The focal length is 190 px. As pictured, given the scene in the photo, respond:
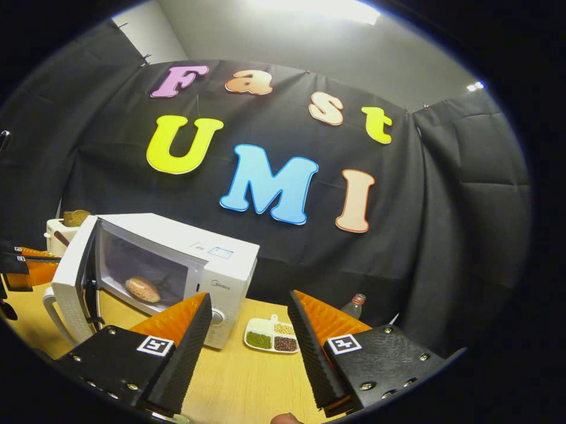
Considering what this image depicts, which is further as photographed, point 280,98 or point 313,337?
point 280,98

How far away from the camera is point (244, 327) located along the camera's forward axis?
0.417 metres

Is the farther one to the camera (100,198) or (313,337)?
(100,198)

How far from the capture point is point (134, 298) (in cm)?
30.2

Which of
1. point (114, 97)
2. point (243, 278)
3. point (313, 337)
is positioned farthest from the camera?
point (114, 97)

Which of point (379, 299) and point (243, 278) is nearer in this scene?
point (243, 278)

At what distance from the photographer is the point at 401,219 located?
758 millimetres

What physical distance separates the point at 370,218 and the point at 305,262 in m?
0.355

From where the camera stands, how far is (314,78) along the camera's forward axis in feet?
2.698

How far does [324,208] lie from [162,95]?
41.54 inches

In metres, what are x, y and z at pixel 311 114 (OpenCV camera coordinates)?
(0.154, -0.521, 0.783)

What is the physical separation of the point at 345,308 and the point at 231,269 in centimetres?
30.8

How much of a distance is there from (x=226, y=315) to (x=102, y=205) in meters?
0.867

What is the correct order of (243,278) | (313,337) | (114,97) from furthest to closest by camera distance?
(114,97) > (243,278) > (313,337)

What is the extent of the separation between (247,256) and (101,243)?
15.08 inches

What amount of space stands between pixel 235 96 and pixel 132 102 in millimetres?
606

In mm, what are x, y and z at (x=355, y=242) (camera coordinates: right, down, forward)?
(311, 140, 747)

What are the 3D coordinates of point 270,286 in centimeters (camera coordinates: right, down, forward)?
(-4.2, 34.2, 70.9)

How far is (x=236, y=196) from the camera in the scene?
2.327ft

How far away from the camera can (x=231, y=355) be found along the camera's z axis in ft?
0.940

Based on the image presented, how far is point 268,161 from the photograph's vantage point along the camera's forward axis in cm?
73.7

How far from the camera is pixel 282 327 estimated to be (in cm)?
45.2

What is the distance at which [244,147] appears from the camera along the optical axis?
724mm
